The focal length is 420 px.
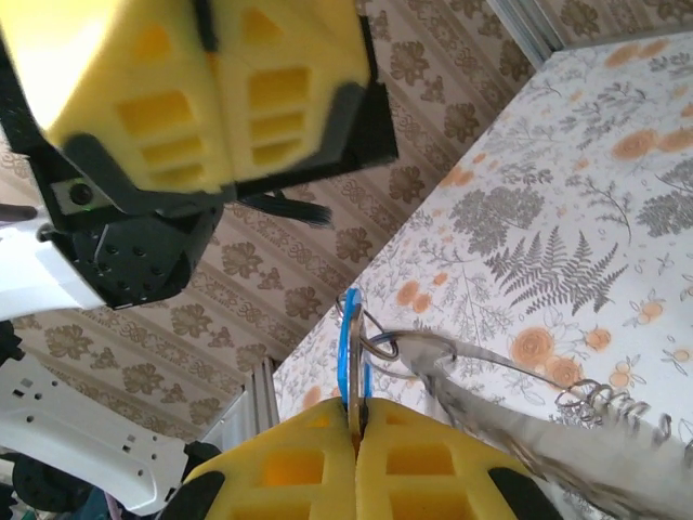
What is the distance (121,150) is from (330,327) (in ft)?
2.059

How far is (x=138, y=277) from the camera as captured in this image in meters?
0.211

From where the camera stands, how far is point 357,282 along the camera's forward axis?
2.308ft

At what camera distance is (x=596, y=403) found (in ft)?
1.017

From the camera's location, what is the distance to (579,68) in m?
0.583

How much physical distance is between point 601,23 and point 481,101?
0.197 meters

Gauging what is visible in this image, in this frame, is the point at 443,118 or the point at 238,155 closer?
the point at 238,155

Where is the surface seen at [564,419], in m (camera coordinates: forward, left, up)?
(0.321, -0.165, -0.123)

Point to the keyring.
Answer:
(520, 423)

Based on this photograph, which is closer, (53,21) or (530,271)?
(53,21)

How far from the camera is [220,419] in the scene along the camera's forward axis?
77.4 centimetres

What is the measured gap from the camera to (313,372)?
0.638 m

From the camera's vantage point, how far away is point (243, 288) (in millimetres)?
736

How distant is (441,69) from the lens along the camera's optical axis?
27.30 inches

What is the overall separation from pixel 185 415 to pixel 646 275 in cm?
76.8

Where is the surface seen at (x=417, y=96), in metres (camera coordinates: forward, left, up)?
(0.698, -0.112, 0.269)

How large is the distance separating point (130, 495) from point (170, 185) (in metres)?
0.434

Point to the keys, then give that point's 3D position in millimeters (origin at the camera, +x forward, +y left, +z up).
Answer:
[348, 325], at (89, 0, -14)

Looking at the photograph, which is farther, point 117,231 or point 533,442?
point 533,442
